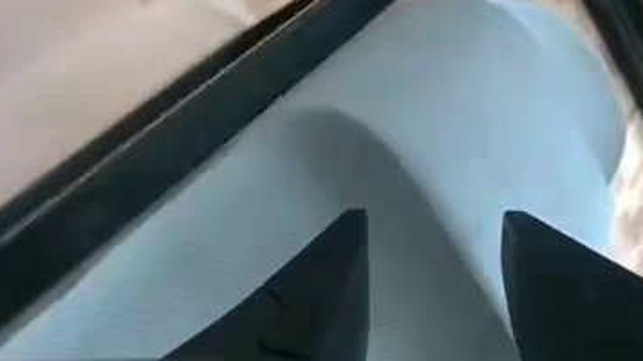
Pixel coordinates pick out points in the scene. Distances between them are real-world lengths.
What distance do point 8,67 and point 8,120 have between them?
0.023m

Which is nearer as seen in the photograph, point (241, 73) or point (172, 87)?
point (241, 73)

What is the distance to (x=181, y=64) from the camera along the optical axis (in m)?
0.307

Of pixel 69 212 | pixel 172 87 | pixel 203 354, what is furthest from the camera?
pixel 172 87

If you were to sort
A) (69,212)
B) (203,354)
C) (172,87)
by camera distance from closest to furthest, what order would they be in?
(203,354)
(69,212)
(172,87)

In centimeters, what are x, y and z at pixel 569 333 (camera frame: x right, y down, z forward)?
(3.4, 2.1, 7.8)

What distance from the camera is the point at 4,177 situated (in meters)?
0.267

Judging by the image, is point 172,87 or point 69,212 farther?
point 172,87

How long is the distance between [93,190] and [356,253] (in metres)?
0.055

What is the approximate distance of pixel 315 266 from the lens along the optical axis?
0.082 meters

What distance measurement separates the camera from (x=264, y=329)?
66mm

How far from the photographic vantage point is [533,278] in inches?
3.54

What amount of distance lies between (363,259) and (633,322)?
3.8cm

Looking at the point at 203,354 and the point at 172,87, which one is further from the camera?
the point at 172,87

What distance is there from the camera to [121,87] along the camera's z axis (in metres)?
0.292

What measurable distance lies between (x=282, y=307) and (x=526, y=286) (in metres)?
0.044

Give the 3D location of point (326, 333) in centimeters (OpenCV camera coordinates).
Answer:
(0.1, 1.6, 6.5)

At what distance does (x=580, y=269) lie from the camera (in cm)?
7.8

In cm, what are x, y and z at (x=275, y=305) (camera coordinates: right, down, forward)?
(-0.5, 1.5, 7.1)

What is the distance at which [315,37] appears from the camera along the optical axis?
14.0cm

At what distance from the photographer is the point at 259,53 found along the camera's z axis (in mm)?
134

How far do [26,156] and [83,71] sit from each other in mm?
45

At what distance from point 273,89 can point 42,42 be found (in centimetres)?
18.6
